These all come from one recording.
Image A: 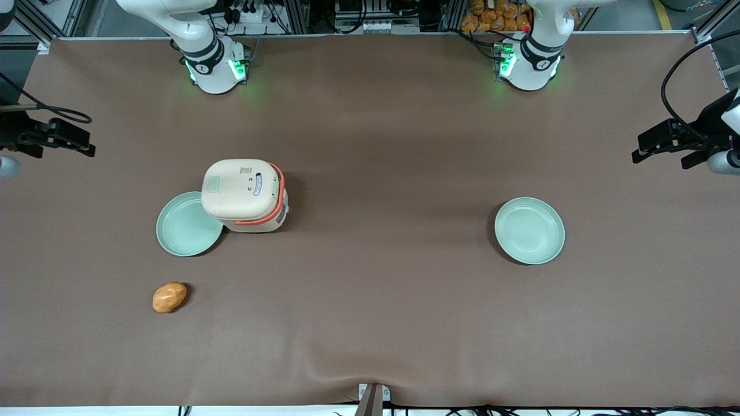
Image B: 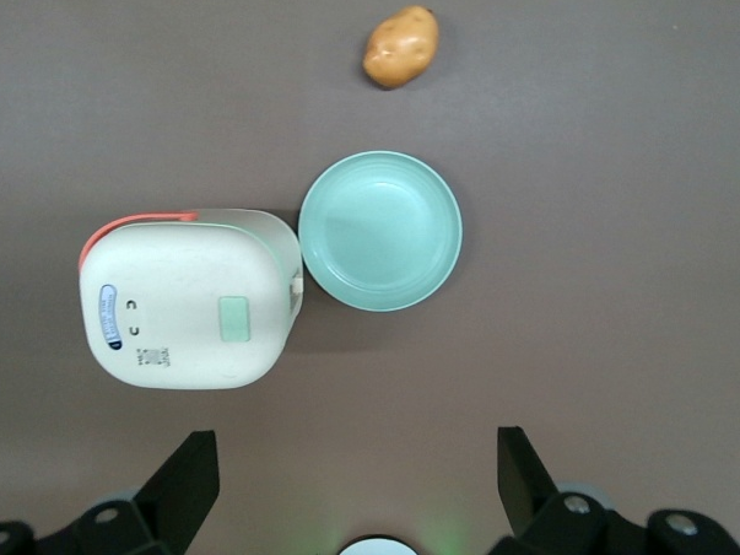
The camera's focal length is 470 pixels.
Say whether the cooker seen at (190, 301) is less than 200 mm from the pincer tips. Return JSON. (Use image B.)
{"answer": false}

